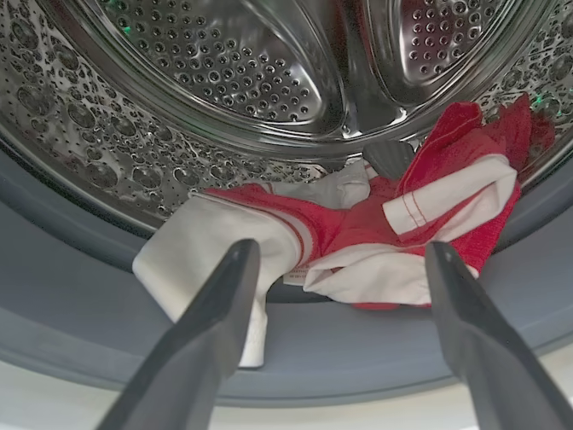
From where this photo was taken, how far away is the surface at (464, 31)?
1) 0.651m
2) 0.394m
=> 2
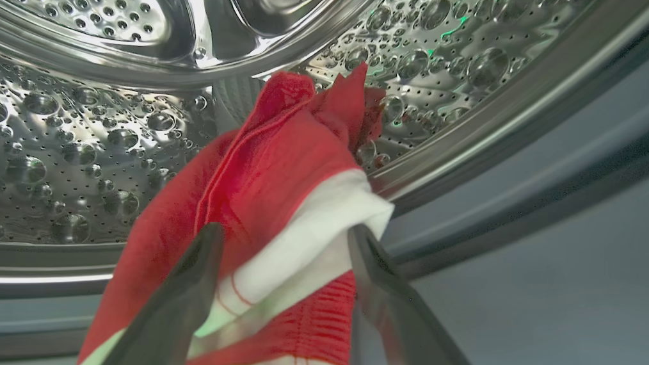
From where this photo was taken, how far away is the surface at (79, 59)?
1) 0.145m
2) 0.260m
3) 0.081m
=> 2
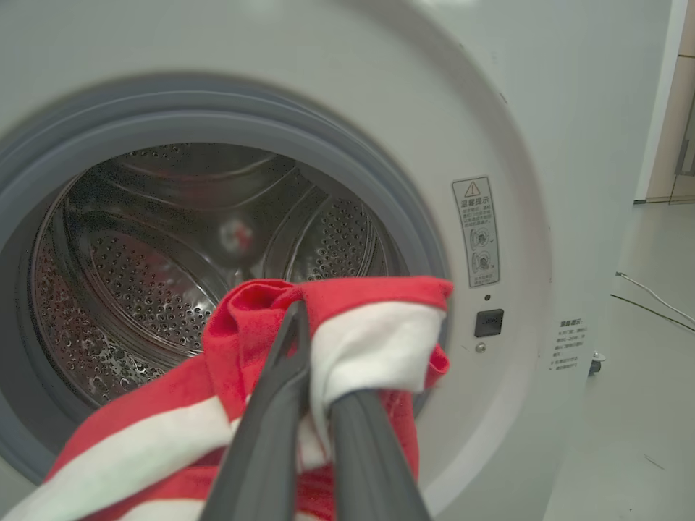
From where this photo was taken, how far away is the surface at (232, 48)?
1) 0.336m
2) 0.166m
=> 2
